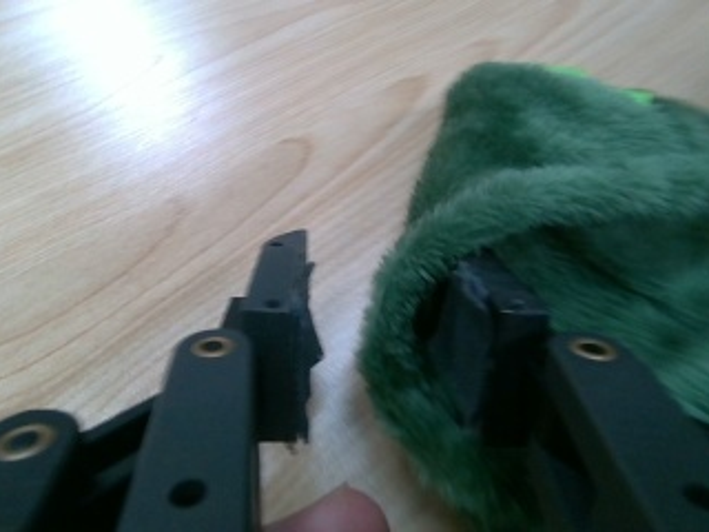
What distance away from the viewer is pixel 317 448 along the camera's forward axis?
4.11 inches

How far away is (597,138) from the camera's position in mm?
108

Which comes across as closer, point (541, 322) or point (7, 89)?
point (541, 322)

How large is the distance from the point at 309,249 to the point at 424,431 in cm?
6.2

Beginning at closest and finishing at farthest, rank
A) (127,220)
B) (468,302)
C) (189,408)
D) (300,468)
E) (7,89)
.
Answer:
(189,408)
(468,302)
(300,468)
(127,220)
(7,89)

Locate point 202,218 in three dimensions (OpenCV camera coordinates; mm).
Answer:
(-43, -13, 133)

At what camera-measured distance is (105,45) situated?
16.8cm

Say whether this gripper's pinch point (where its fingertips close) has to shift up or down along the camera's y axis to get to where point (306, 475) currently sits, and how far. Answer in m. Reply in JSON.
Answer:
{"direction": "down", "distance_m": 0.042}

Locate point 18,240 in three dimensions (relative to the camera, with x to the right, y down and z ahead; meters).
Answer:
(-0.091, -0.007, 0.124)

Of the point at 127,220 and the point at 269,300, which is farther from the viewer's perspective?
the point at 127,220

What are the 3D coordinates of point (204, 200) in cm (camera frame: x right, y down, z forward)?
(-4.3, -1.9, 13.6)

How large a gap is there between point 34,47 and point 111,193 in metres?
0.078

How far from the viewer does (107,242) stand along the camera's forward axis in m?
0.126

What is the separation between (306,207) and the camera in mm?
138

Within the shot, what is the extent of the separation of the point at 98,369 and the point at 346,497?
0.213ft

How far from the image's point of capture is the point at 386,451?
106 millimetres

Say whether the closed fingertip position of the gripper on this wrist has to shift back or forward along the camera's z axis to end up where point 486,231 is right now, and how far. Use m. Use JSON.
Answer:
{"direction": "back", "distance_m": 0.023}

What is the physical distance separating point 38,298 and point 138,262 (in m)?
0.026

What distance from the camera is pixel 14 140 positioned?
142mm

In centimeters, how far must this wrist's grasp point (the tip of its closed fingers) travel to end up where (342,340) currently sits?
1.8

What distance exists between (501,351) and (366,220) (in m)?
0.071

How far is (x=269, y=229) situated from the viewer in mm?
133

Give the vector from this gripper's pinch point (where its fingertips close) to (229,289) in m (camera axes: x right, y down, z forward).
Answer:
(-0.035, 0.004, 0.010)

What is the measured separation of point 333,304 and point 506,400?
56 millimetres

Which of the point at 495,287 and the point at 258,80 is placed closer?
the point at 495,287

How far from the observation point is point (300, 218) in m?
0.136

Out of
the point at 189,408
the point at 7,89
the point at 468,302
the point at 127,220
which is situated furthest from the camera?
the point at 7,89
